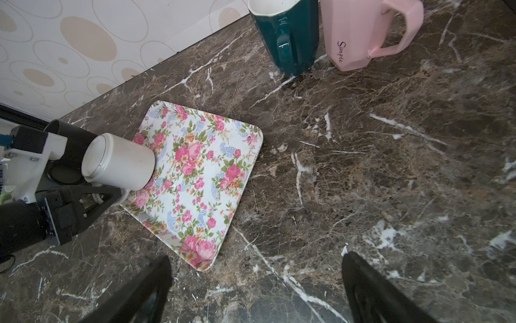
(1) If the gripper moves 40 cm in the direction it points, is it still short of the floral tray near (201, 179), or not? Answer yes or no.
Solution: no
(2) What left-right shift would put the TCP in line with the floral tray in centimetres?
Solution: left 9.4 cm
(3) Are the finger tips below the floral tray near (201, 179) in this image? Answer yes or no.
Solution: yes
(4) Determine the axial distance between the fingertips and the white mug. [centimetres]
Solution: about 21.0 cm
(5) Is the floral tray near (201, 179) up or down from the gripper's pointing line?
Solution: down
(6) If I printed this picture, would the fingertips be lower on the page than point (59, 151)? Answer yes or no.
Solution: yes
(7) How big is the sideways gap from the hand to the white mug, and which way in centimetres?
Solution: left 22.3 cm
